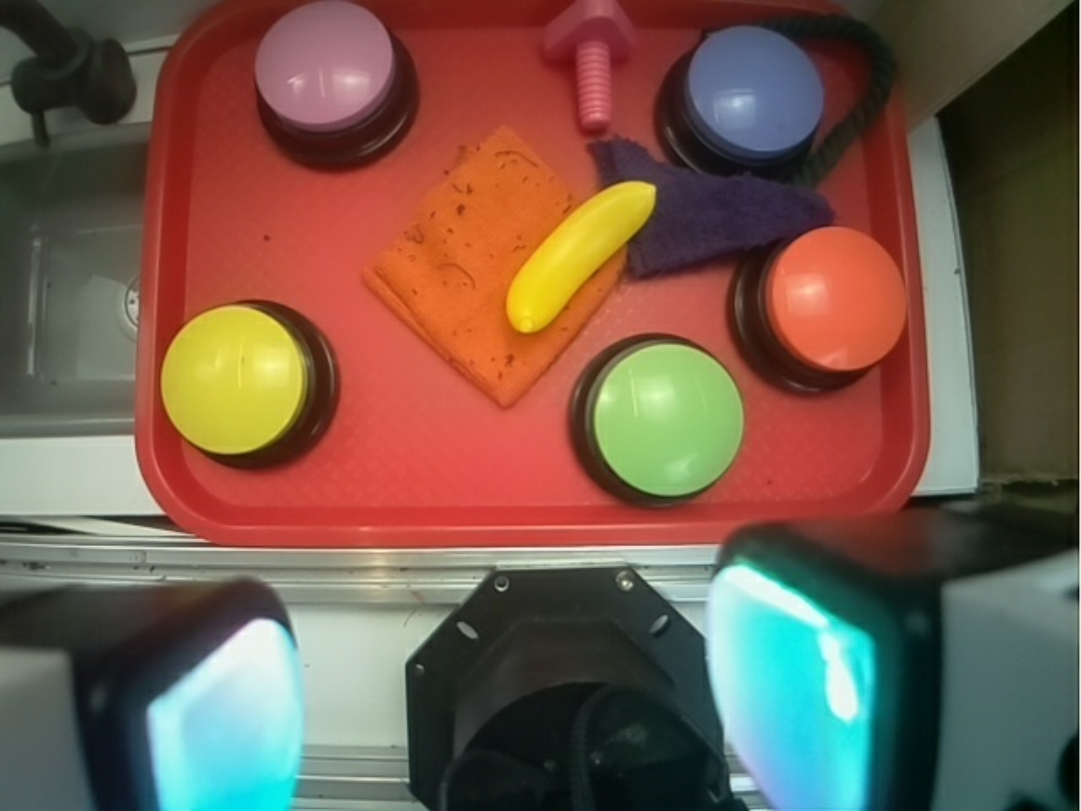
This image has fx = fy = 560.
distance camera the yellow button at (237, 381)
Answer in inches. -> 10 inches
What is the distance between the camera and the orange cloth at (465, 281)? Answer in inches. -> 11 inches
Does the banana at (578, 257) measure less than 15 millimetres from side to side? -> no
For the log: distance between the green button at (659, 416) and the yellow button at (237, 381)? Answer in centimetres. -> 19 centimetres
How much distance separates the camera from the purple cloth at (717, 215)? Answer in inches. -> 11 inches
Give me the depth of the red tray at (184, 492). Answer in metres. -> 0.27 metres
